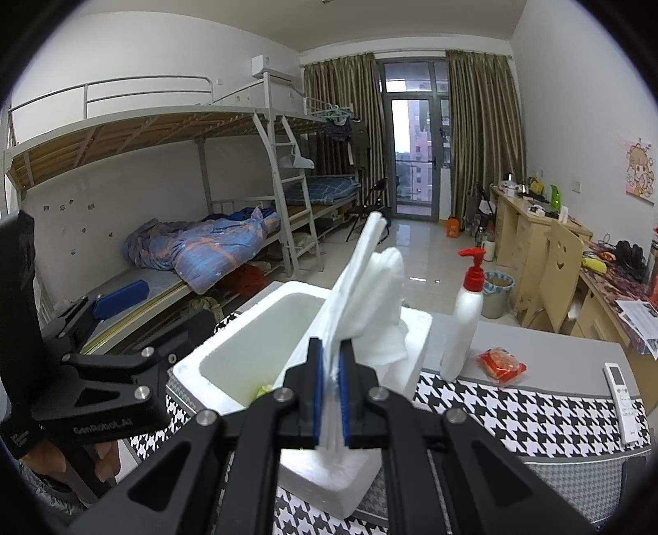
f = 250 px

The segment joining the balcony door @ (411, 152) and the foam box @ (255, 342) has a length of 3.92 m.
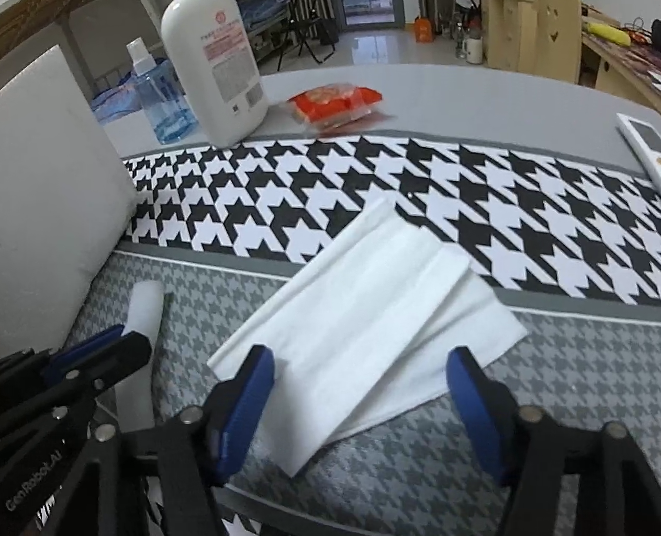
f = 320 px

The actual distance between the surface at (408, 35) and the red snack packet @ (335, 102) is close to 3.42 m.
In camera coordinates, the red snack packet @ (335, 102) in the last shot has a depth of 0.22 m.
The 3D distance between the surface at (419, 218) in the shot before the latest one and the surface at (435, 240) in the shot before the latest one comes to 0.89 m.
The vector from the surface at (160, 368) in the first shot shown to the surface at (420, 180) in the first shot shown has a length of 4.02 m.
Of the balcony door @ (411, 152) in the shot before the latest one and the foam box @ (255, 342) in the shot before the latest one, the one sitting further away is the balcony door.
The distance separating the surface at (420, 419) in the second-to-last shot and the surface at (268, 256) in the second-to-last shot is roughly 2.52 m.
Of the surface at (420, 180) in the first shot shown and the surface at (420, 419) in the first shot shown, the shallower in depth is the surface at (420, 419) in the first shot shown.
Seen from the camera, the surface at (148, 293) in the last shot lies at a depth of 0.17 m.
